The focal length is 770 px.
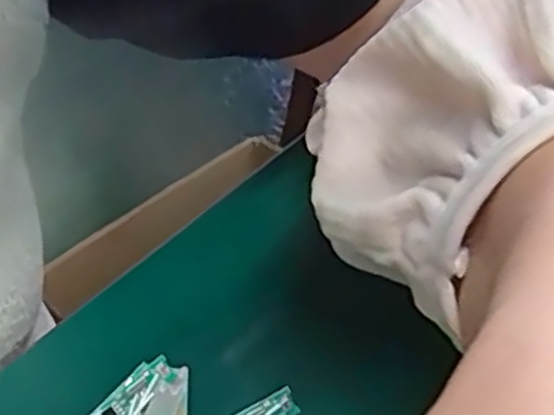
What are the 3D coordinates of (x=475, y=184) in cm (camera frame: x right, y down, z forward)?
(4.2, -0.5, 17.0)

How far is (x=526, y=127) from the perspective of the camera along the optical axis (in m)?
0.167

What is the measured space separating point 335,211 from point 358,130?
2.6cm

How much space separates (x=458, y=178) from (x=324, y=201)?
0.042 meters

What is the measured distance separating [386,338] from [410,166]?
0.070 metres

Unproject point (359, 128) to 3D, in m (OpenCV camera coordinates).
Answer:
(0.022, -0.021, 0.214)

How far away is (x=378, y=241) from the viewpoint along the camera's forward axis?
0.189m

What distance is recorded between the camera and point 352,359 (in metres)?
0.245

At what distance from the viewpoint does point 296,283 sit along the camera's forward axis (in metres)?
0.269

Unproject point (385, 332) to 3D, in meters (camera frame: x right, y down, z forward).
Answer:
(0.034, 0.040, 0.245)

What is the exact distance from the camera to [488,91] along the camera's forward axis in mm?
174

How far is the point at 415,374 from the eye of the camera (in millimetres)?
232

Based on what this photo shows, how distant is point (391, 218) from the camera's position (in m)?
0.188

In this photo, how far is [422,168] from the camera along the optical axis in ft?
0.632

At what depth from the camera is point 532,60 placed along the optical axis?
0.178 meters
